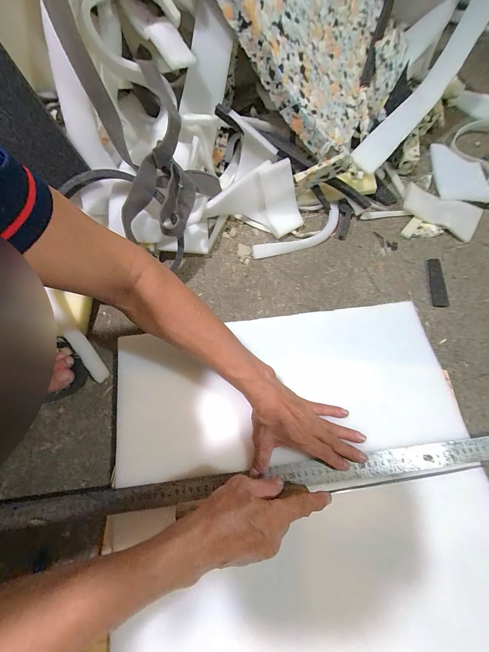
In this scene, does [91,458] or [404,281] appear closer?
[91,458]

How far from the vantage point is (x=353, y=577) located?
33.3 centimetres

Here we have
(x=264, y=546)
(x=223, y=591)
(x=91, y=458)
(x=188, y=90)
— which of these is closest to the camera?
(x=264, y=546)

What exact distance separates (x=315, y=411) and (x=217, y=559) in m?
0.21

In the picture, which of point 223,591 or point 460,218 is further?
point 460,218

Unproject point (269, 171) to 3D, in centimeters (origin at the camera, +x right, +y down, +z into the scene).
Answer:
(4.5, -27.9, 47.6)

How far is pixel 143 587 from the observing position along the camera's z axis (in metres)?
0.22

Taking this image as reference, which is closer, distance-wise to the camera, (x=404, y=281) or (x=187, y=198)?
(x=187, y=198)

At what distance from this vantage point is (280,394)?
1.184 feet

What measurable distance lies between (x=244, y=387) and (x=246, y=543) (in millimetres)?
157

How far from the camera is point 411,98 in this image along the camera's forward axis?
529 mm

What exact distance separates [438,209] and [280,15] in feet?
1.50

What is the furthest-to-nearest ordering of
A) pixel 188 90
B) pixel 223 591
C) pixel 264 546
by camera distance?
pixel 188 90, pixel 223 591, pixel 264 546

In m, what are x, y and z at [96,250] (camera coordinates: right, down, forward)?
(-0.132, -0.067, 0.235)

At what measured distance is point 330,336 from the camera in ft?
1.50

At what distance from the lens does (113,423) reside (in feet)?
1.37

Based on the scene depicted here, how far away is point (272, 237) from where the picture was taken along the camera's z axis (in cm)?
54.7

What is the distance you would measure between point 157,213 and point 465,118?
0.83 metres

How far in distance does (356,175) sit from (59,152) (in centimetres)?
51.6

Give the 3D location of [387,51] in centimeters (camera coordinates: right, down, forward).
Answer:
(30.6, -58.8, 56.3)

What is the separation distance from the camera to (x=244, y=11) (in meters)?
0.39

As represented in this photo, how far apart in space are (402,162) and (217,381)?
625 millimetres

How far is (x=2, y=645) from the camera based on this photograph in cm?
18.1
